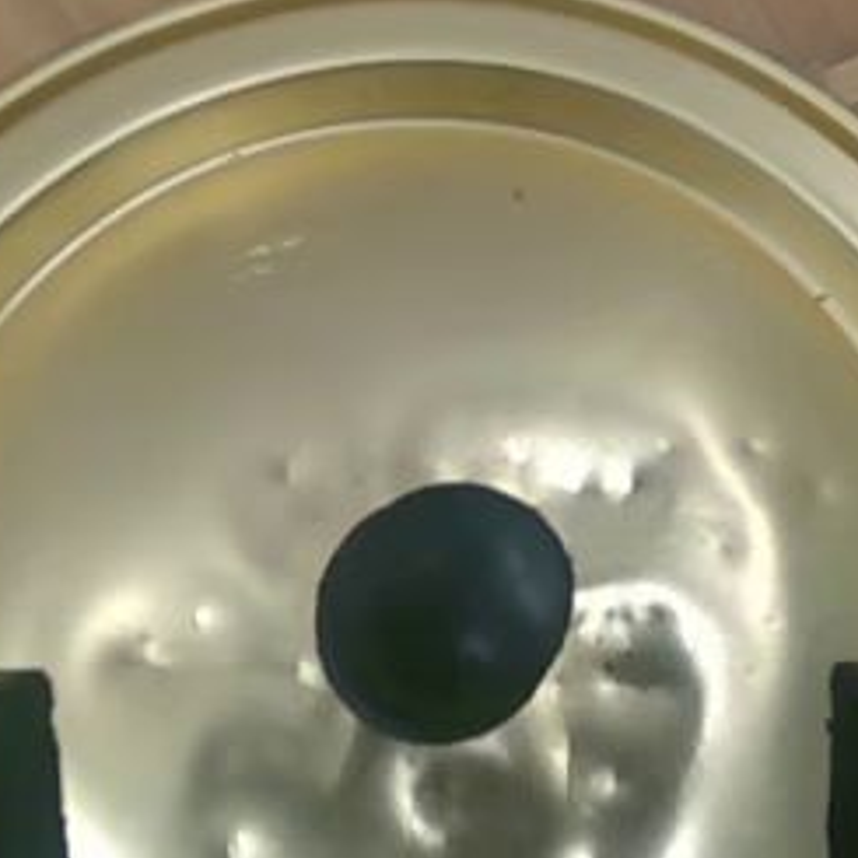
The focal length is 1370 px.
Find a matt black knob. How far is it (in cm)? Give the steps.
Position in the image: (446, 607)
Edge pixels: (316, 614), (572, 614)
Size in pixels = 572 − 316 = 256 px
True size ≈ 2.7 cm
Distance = focal length × true size / size in pixels = 1370 × 2.7 / 256 = 14.4 cm
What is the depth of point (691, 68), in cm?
18.4
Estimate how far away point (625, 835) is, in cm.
15.6
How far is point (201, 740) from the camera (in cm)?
15.1
